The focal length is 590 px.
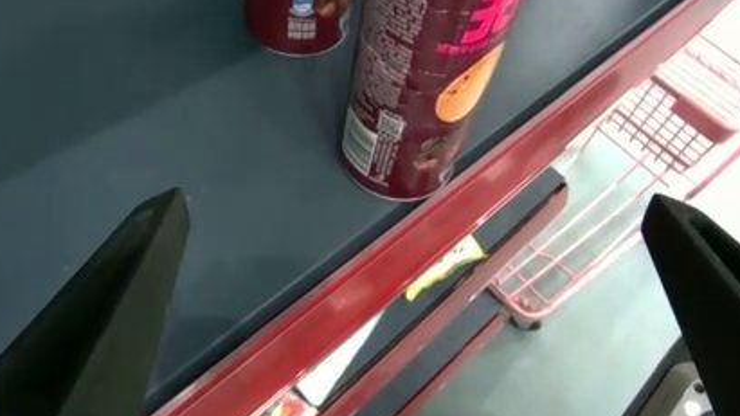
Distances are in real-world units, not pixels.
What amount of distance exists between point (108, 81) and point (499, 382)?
3.691 ft

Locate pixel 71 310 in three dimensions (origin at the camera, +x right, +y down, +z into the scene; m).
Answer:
(-0.045, 0.016, 0.089)

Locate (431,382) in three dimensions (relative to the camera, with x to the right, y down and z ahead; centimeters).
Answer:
(12.3, 35.2, 116.8)

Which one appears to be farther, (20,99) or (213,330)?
(20,99)

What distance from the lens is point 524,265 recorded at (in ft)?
4.514

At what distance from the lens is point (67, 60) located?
0.347 metres

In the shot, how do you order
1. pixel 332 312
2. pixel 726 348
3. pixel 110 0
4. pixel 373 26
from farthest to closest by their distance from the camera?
pixel 110 0 > pixel 332 312 > pixel 373 26 > pixel 726 348

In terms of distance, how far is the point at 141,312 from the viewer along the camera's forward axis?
0.329 feet

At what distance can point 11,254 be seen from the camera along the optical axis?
10.95 inches

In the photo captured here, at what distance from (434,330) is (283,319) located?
0.535m

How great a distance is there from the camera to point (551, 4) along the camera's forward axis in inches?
17.30

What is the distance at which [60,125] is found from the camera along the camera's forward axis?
0.322m

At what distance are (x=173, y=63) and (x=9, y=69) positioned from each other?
8.9cm

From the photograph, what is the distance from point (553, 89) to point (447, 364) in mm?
903

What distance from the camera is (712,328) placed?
10.1 cm

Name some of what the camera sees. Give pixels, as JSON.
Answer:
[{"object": "red wire cart", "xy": [685, 103]}]

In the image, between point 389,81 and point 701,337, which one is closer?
point 701,337

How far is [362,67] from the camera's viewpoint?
0.271 metres
